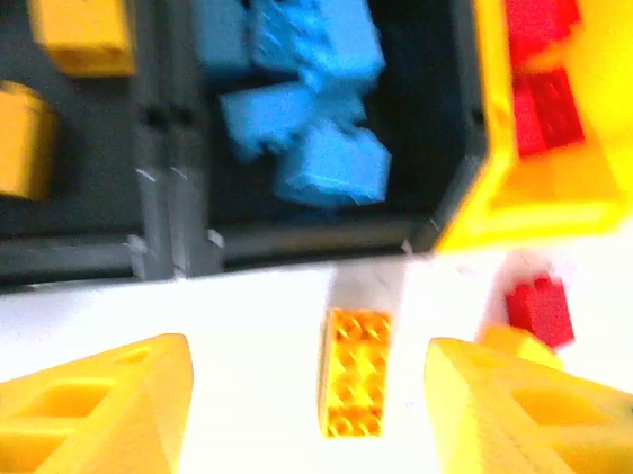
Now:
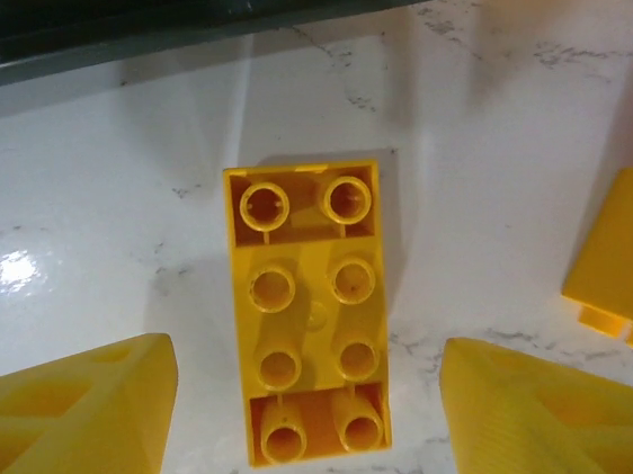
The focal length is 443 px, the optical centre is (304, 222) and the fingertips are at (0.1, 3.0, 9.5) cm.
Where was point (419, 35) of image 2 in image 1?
[409, 270]
